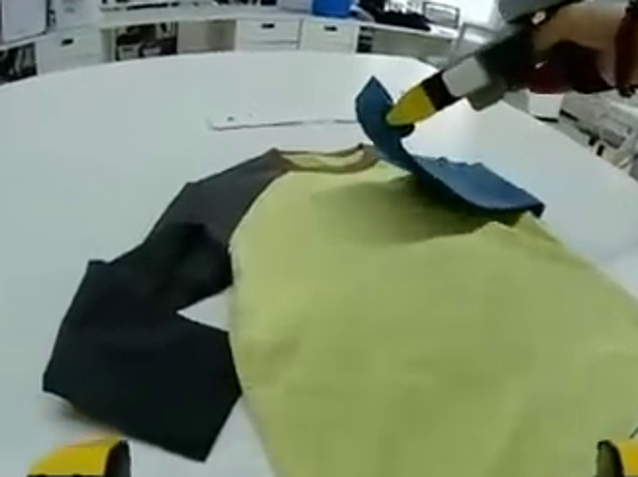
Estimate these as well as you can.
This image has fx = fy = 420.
How far apart, point to point, are the spot at pixel 44,366 and the yellow shirt @ 428,352? -> Approx. 25.0 centimetres
Looking at this photo, what's the depth of the spot at pixel 61,130? -> Approx. 52.1 centimetres
From where this photo was taken, how far away is the spot at pixel 568,332? -> Approx. 27.8 centimetres
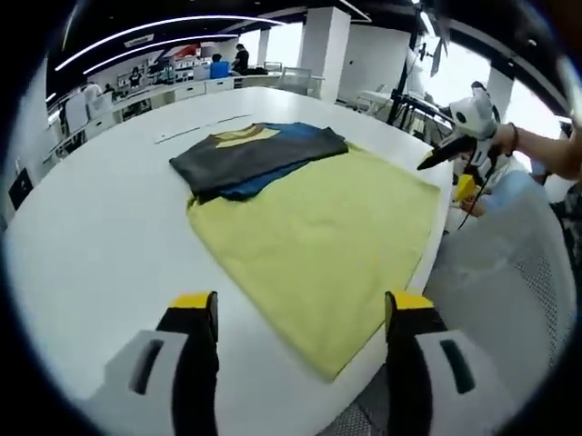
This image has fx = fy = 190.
How far apart, point to point, are the yellow cloth @ 318,241 and the spot at pixel 195,81? -> Approx. 287.7 centimetres
Looking at this photo, what's the depth of the yellow cloth @ 318,241? -> Approx. 20.1 centimetres
From where this photo was taken, how far away is the spot at pixel 192,234? -> Approx. 19.0 centimetres
